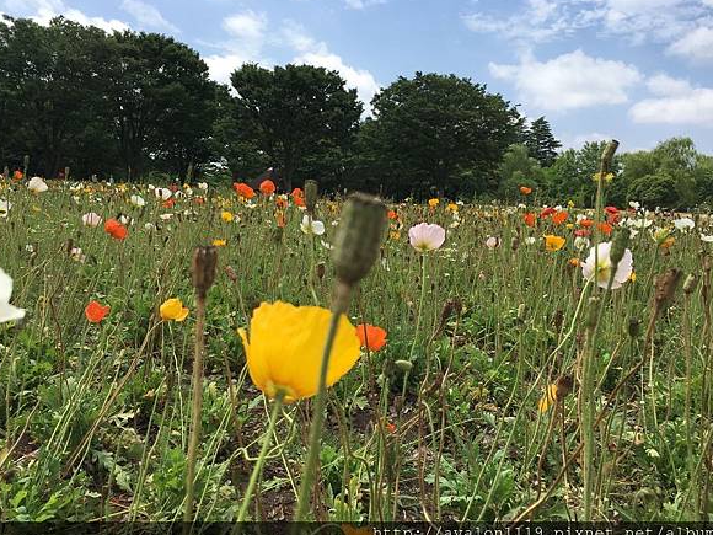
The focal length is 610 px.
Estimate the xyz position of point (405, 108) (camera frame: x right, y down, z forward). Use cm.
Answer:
(264, -863, 3345)

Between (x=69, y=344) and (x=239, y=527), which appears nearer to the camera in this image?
(x=239, y=527)

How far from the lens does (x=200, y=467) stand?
3.79 ft

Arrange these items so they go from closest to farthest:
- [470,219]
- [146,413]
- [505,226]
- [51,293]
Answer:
[51,293] → [146,413] → [505,226] → [470,219]

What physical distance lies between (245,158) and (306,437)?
32.5 metres

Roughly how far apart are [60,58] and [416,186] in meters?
19.0

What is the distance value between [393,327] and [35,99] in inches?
1270

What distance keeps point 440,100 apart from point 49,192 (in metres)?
30.3

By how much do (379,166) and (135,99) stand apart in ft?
42.8

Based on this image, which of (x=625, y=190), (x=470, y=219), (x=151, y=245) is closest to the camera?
(x=151, y=245)

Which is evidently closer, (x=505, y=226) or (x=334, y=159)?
(x=505, y=226)

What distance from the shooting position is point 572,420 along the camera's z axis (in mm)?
1651

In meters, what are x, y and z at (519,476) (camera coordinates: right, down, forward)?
(0.38, 0.48, 1.43)

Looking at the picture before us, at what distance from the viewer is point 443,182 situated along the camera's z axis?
32.9 m

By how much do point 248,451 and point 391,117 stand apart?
109 feet

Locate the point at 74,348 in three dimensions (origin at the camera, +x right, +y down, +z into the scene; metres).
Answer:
(-0.95, 0.27, 2.07)

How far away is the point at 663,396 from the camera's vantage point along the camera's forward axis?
185cm

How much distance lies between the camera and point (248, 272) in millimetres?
2995

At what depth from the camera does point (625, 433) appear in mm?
1708

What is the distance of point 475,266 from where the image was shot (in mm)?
3120

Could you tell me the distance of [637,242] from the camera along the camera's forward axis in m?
3.19

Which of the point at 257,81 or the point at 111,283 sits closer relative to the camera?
the point at 111,283

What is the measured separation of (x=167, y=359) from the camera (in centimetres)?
218
